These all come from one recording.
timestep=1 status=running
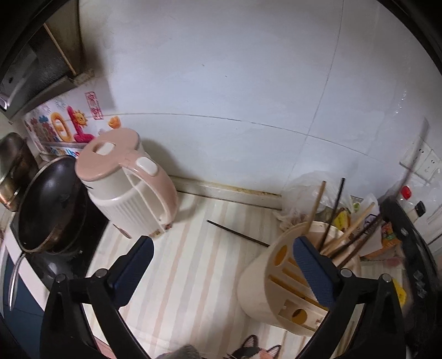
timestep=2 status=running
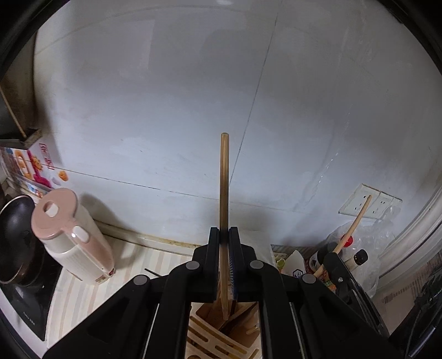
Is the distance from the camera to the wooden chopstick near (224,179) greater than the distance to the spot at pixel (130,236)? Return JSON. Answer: {"value": false}
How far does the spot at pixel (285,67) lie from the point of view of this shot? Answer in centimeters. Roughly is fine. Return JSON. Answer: {"value_cm": 16}
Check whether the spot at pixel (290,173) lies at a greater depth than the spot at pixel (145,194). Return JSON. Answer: {"value": false}
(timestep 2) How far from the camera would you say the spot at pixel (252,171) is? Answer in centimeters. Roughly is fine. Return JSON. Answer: {"value_cm": 27}
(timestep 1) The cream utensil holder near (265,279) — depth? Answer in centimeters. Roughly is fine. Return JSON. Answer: {"value_cm": 15}
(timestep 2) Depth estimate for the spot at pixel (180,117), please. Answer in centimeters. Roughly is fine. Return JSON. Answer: {"value_cm": 21}
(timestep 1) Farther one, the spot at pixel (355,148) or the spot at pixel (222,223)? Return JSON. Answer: {"value": "spot at pixel (222,223)"}
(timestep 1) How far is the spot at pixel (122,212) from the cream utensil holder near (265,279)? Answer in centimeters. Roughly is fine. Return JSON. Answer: {"value_cm": 26}
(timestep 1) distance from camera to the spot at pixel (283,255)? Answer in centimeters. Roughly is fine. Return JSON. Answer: {"value_cm": 18}
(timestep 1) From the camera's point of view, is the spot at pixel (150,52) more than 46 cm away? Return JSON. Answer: {"value": false}
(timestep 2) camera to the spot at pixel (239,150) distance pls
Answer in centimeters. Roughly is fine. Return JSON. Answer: {"value_cm": 24}
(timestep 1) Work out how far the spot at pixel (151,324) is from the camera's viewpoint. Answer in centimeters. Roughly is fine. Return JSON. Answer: {"value_cm": 25}
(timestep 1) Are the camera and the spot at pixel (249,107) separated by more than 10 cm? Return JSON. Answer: {"value": true}
